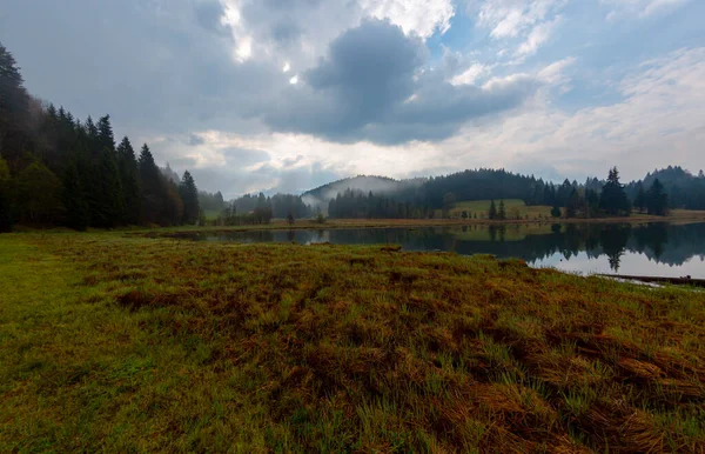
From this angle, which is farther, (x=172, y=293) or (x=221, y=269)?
(x=221, y=269)

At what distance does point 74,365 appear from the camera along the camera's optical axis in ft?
12.6

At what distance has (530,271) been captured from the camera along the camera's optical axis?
1046 cm

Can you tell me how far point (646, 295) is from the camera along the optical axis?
23.2 feet

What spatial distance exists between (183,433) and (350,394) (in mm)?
1884

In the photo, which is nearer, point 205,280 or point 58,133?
point 205,280

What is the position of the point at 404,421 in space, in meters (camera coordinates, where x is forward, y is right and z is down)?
(2.76, 0.58, 2.15)

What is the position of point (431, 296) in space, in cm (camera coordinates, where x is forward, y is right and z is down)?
(661, 210, 185)

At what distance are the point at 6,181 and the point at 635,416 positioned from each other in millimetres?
63742

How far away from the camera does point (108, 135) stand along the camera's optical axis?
218 ft

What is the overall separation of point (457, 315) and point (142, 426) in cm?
531

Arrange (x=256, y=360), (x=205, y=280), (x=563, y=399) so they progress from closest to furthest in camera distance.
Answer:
(x=563, y=399)
(x=256, y=360)
(x=205, y=280)

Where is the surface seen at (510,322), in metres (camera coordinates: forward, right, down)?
(4.77, 3.02, 1.83)

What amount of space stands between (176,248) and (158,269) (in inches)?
394

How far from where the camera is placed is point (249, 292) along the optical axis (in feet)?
24.8

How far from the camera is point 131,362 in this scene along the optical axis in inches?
159

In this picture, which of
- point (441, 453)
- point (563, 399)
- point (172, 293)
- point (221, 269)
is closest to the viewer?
point (441, 453)

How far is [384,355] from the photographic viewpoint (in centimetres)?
397

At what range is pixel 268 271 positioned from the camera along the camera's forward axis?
1016 centimetres

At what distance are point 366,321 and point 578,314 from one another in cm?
451

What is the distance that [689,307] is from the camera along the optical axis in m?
5.87

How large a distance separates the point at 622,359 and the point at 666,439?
57.2 inches

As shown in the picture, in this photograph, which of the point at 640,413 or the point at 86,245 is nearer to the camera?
the point at 640,413
